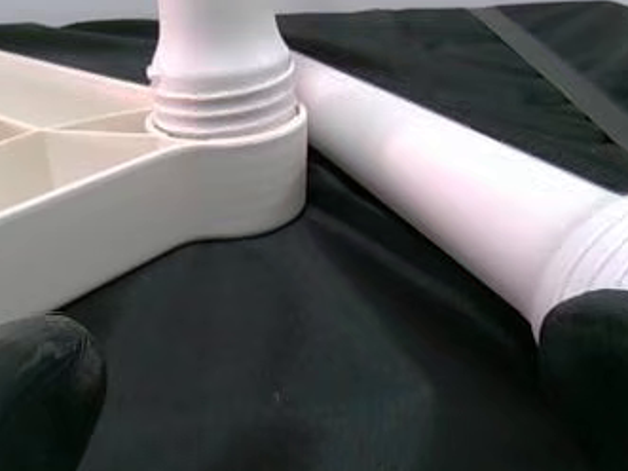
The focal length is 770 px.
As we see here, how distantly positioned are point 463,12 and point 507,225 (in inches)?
15.83

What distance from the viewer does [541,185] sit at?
0.186 m

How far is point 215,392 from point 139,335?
3.2 cm

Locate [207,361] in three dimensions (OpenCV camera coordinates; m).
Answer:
(-0.026, 0.031, 0.184)

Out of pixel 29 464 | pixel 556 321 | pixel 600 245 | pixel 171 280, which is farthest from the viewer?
pixel 171 280

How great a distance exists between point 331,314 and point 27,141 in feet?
0.348

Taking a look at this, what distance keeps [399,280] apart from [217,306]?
2.08 inches

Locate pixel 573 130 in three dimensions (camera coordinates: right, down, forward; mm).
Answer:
(105, -42, 323)

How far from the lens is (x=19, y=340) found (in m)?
0.083

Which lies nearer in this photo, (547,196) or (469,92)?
(547,196)

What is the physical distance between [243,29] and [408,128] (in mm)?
57

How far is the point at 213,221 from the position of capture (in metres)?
0.234

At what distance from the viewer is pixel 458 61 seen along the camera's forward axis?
437 millimetres

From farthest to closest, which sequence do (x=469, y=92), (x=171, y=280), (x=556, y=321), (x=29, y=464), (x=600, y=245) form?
(x=469, y=92) > (x=171, y=280) > (x=600, y=245) > (x=556, y=321) > (x=29, y=464)

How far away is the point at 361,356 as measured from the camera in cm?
18.8

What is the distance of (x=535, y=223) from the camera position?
178 millimetres

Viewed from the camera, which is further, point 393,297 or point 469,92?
point 469,92

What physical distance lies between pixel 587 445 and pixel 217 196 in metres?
0.156

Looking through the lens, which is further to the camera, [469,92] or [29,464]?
[469,92]

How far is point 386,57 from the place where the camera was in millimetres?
443

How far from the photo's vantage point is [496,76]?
0.406 m

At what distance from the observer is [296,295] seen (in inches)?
8.43

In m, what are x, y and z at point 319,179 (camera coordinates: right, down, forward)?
(0.002, -0.019, 0.274)
